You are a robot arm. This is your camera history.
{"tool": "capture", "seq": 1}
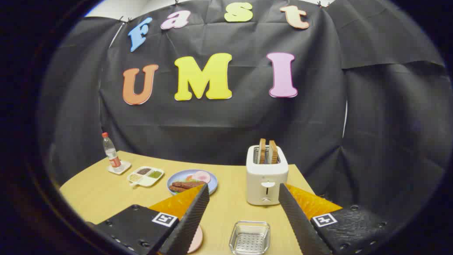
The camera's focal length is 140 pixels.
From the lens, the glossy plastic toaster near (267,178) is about 33.6 cm away.
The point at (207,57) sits 75.9 cm from the camera.
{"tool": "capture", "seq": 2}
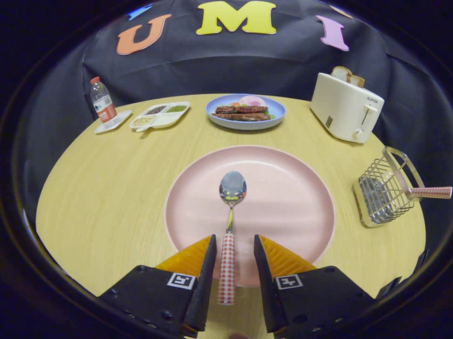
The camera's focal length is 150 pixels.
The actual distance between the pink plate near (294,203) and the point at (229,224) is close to 8.7 cm.
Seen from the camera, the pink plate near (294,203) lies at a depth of 17.4 cm.
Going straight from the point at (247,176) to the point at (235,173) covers 1.8 cm.
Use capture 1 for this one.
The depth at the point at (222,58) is 75.1 cm.
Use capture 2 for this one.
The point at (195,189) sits 19.3 cm from the camera.
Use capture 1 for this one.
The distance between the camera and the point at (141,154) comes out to 88.4 cm.
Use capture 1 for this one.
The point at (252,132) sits 79.0 cm from the camera.
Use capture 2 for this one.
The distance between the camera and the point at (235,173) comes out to 20.8 cm.
